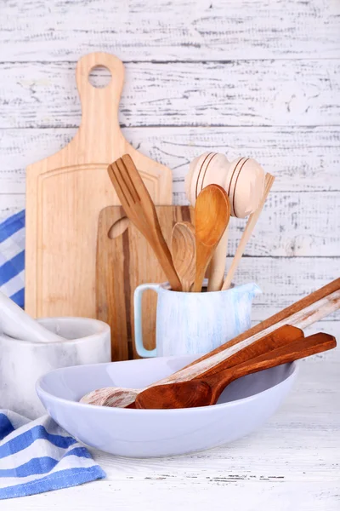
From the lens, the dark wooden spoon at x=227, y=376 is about 3 feet away.
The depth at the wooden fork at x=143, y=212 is 4 feet.
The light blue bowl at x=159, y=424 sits 3 feet from the camera.
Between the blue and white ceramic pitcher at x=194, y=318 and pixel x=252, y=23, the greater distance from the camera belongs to pixel x=252, y=23.
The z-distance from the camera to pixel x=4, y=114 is 5 feet.
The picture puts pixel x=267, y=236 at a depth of 5 feet.
